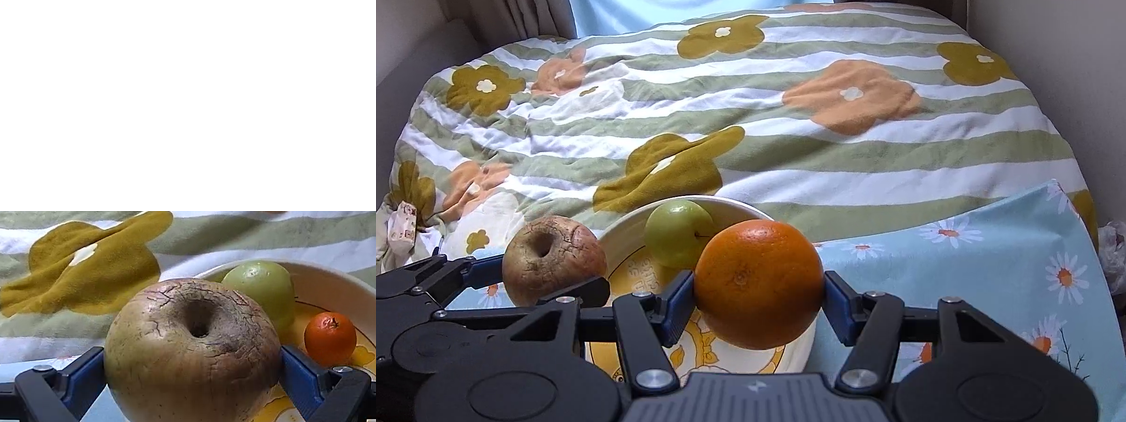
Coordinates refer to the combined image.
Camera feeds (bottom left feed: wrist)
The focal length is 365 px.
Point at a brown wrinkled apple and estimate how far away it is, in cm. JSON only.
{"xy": [191, 361], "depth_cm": 11.7}
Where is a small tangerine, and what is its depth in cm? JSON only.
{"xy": [330, 339], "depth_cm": 22.3}
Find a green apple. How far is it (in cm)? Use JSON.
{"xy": [265, 285], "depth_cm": 23.0}
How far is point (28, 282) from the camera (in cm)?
54.0
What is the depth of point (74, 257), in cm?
56.7
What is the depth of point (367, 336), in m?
0.249
